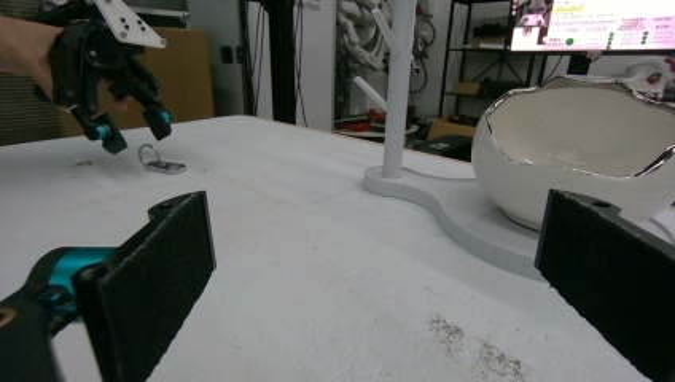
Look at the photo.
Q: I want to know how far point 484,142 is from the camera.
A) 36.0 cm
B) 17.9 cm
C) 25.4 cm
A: C
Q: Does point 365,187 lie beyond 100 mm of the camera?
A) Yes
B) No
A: A
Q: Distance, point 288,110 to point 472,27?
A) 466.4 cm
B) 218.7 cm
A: B
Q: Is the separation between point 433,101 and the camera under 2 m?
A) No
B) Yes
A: A
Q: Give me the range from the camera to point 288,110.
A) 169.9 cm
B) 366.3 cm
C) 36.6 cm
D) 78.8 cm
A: A
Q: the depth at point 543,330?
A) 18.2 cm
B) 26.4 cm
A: A
